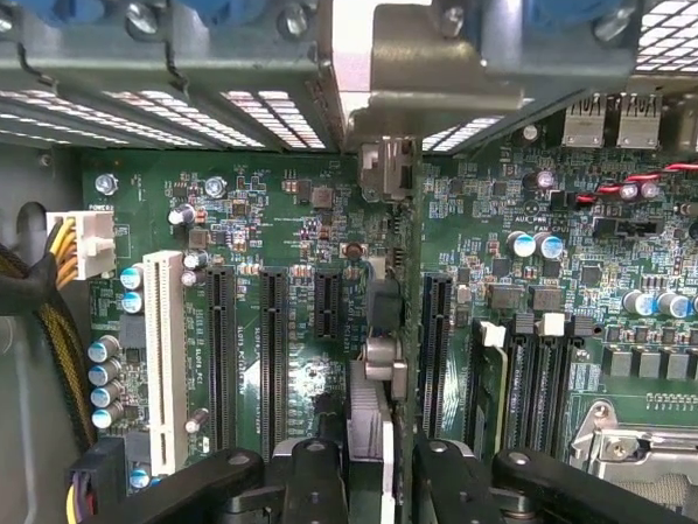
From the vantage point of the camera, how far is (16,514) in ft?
0.507

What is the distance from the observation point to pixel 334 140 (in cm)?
13.5

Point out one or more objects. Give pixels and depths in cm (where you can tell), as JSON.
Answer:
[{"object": "gpu", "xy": [377, 369]}, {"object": "green motherboard", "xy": [291, 228], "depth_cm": 17.4}]

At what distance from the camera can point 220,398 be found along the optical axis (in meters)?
0.181

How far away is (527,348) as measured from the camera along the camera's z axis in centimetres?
17.1

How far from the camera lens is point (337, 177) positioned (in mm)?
171

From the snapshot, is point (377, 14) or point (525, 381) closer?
point (377, 14)

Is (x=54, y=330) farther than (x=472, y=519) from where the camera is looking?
Yes

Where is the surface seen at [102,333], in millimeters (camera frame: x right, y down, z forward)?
(-98, 28, 181)

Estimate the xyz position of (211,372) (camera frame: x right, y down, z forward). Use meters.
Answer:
(-0.054, 0.043, 0.178)

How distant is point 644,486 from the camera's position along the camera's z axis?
179 millimetres

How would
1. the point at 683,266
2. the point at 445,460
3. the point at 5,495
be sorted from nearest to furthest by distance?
the point at 445,460, the point at 5,495, the point at 683,266

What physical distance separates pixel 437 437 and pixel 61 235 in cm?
15.1

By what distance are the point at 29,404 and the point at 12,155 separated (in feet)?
0.280

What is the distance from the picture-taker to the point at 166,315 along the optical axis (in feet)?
0.548

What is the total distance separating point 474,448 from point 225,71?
0.531 ft

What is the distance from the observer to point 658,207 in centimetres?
16.8

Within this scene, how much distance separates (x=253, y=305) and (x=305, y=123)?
0.090m
